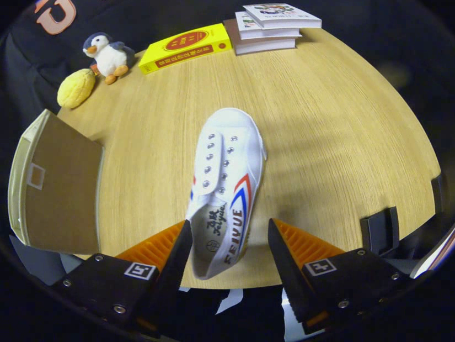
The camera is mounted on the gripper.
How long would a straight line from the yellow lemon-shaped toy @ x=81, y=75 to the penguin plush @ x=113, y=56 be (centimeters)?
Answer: 16.3 cm
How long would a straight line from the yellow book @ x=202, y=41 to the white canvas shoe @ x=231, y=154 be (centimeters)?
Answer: 39.9 cm
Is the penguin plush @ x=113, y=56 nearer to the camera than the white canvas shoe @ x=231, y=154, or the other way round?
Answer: The white canvas shoe
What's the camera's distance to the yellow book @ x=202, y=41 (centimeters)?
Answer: 40.3 cm
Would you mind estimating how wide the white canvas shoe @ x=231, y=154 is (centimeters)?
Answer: 6.9 cm
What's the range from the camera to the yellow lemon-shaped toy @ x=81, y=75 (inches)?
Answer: 17.4 in
